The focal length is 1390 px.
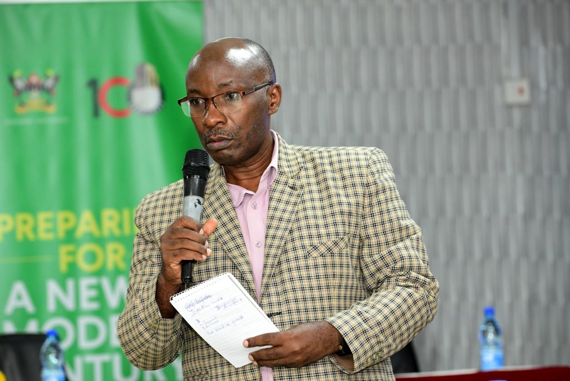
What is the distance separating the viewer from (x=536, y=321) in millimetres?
8297

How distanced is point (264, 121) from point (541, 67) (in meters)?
5.12

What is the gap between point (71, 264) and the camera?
7945 mm

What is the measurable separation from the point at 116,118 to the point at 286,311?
496cm

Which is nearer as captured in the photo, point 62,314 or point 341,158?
point 341,158

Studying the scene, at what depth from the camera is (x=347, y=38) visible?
8281 millimetres

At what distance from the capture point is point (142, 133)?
8.08 meters

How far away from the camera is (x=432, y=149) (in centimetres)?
827

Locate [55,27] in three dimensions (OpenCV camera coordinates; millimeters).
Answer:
(-1330, -944, 8031)

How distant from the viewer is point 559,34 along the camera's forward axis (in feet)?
27.6

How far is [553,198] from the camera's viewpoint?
831 centimetres

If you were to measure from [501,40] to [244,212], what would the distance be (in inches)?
199

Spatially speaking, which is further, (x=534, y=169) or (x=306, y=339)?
(x=534, y=169)

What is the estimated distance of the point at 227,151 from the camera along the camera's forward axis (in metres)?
3.39

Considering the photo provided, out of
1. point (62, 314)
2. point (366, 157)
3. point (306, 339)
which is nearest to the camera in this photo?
point (306, 339)

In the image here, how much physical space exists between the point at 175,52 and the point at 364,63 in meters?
1.13

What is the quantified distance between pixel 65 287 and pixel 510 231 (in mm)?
2638

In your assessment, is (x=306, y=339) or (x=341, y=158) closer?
(x=306, y=339)

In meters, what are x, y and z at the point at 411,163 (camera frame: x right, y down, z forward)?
(0.75, -0.16, 8.26)

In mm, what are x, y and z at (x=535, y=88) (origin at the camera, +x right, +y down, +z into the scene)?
(1507, -613, 8352)

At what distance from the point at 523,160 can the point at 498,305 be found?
88 centimetres

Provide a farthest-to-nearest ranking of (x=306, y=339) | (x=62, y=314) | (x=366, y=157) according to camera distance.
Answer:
(x=62, y=314) → (x=366, y=157) → (x=306, y=339)

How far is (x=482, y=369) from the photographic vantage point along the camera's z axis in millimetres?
6660
